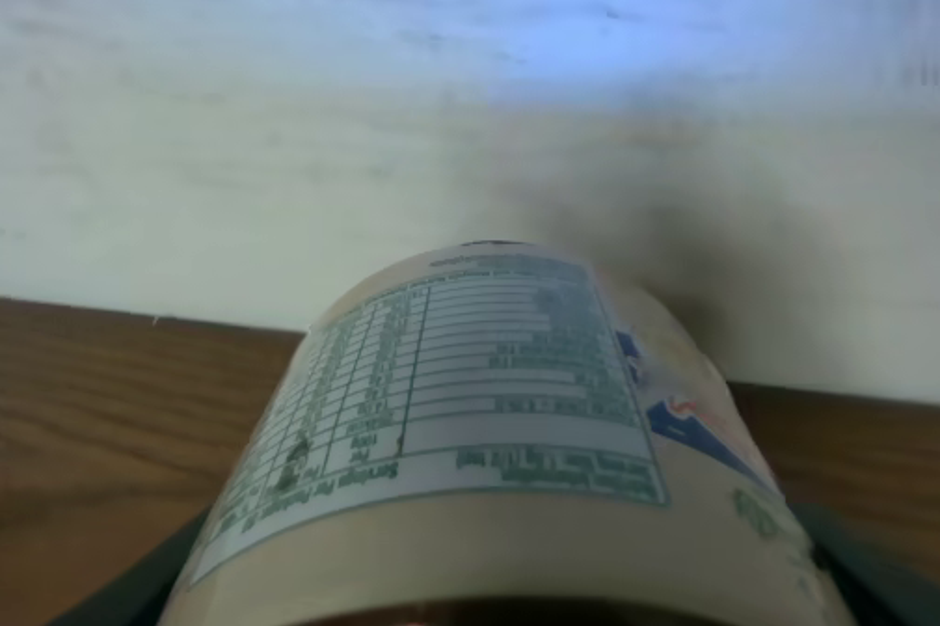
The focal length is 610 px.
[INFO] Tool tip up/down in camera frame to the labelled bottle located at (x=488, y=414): Up.
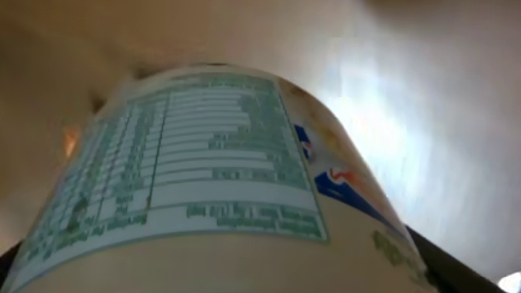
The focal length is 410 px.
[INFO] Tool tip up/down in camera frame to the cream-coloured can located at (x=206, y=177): Up.
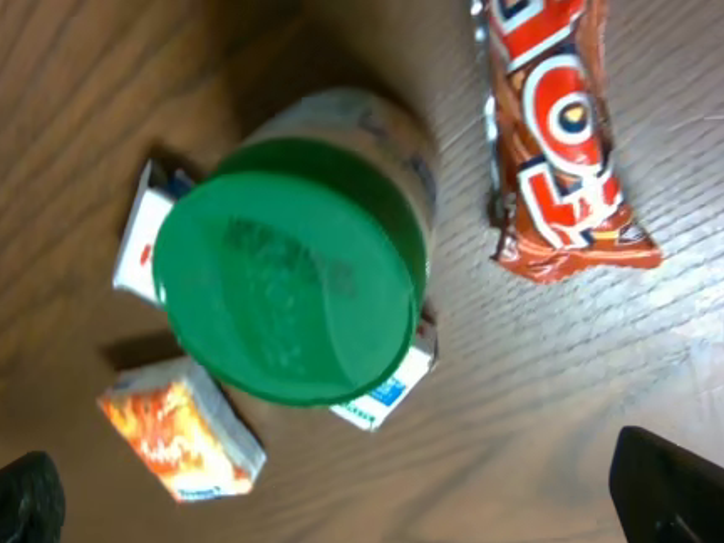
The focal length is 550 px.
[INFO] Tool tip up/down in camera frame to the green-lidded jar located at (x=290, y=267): Up.
